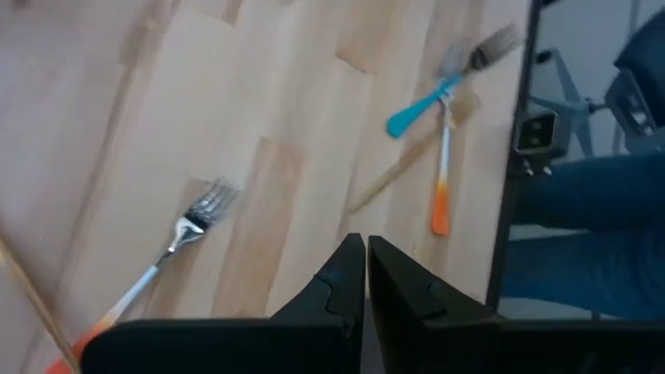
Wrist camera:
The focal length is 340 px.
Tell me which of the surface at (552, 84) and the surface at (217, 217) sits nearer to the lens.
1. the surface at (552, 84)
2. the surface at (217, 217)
2. the surface at (217, 217)
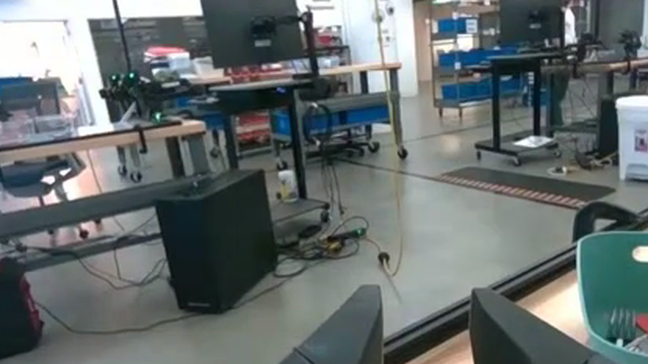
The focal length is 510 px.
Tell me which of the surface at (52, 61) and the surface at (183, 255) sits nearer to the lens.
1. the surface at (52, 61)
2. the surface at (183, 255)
2. the surface at (183, 255)
